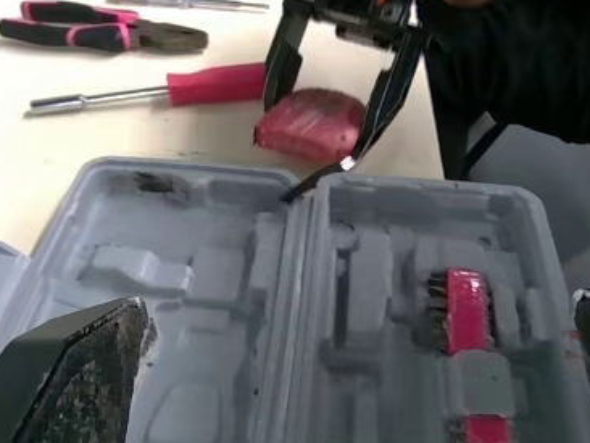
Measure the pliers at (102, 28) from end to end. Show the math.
Physical size ~ 14.8 cm
Opposite edges: (9, 19), (206, 38)
Size in pixels = sqrt((206 - 9)**2 + (38 - 19)**2) = 198 px
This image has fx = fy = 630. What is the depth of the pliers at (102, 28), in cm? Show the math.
Distance = focal length * physical size / size in pixels = 630 * 14.8 / 198 = 47.1 cm
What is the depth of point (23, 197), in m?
0.34
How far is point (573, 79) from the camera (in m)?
0.87
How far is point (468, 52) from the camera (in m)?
0.88
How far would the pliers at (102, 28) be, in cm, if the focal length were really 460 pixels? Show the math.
Distance = focal length * physical size / size in pixels = 460 * 14.8 / 198 = 34.4 cm
